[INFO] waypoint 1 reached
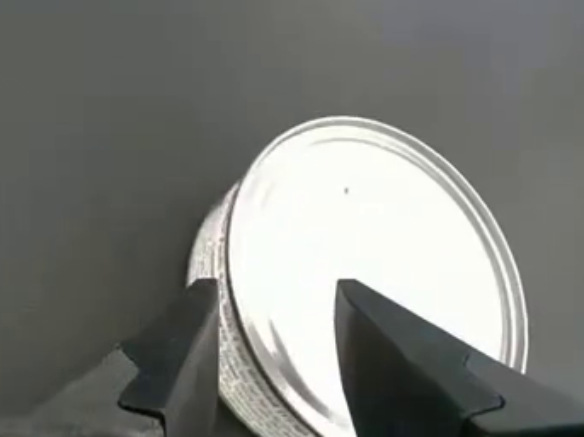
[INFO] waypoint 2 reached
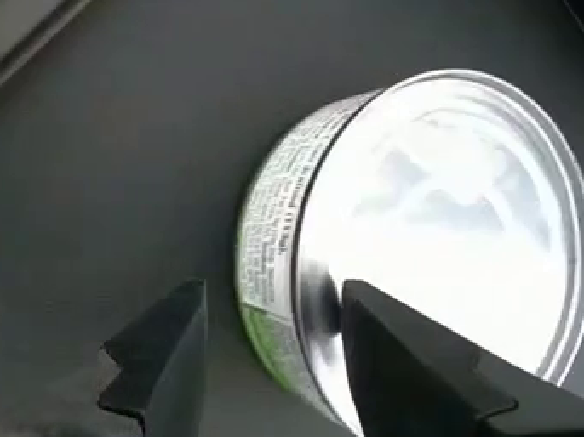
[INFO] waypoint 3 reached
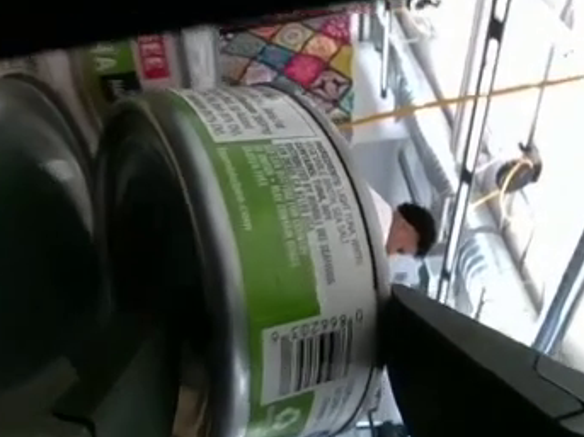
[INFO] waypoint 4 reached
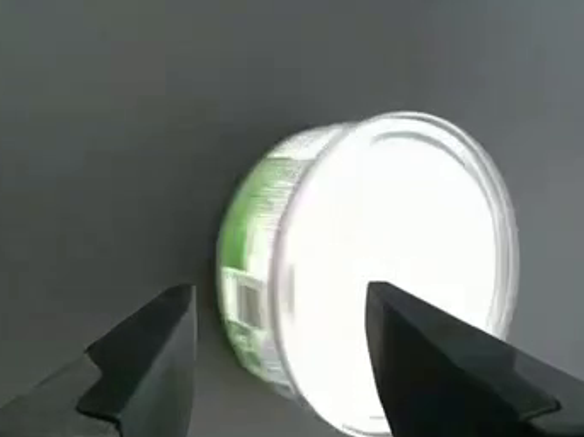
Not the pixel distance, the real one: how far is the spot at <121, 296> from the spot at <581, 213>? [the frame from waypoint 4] Around 211 mm.
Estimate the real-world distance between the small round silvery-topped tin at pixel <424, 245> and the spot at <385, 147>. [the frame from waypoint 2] Approximately 26 mm.
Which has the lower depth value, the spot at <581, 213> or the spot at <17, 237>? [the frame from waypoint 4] The spot at <17, 237>.
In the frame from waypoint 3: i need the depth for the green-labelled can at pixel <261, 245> Looks like 92 mm.
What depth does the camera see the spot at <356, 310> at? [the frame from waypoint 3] The camera is 97 mm from the spot at <356, 310>.
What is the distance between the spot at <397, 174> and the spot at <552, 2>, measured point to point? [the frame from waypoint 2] It comes to 108 mm.
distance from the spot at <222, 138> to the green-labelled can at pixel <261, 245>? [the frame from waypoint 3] 21 mm or so.
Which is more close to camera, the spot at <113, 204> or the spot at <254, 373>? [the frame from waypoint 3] The spot at <254, 373>, by the look of it.
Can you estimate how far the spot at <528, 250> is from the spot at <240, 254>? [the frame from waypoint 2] approx 71 mm
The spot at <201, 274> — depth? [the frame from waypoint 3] Its depth is about 89 mm.
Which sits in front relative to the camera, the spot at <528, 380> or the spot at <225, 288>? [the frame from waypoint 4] The spot at <528, 380>, it seems.
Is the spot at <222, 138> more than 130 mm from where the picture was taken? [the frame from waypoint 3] no
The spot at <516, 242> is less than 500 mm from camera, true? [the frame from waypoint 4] yes
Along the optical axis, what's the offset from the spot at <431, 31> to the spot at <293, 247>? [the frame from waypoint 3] -4331 mm, approximately.
